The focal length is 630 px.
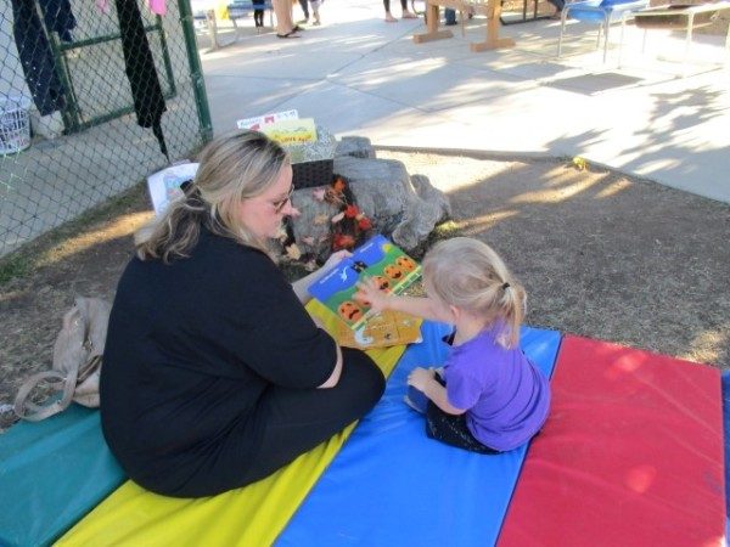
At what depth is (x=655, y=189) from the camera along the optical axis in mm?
4395

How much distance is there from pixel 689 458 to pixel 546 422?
1.50 ft

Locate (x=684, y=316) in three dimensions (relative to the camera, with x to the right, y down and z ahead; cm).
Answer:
(155, 21, 308)

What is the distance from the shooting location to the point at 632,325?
120 inches

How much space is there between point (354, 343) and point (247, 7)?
32.5 feet

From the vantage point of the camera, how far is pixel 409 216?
3.87 metres

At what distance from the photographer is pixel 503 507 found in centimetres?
194

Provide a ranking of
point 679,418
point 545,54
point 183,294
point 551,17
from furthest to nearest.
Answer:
point 551,17, point 545,54, point 679,418, point 183,294

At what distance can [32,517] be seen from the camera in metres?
1.98

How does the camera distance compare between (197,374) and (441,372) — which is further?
(441,372)

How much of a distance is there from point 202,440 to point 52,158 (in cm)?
457

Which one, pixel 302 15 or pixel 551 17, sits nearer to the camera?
pixel 551 17

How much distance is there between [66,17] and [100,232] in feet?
8.34

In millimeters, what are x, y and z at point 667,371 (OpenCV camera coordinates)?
(1171, 379, 2457)

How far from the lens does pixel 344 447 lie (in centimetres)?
221

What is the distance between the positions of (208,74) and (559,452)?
7.72 meters

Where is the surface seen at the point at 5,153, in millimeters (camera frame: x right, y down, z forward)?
(-3190, -1063, 5629)

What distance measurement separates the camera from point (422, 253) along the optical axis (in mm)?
3881

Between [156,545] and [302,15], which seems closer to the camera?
[156,545]

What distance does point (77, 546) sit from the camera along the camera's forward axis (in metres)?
1.88

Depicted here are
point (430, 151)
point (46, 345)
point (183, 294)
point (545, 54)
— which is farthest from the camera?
point (545, 54)

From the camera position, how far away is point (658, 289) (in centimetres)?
331

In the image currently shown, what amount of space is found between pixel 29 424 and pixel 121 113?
4864 mm
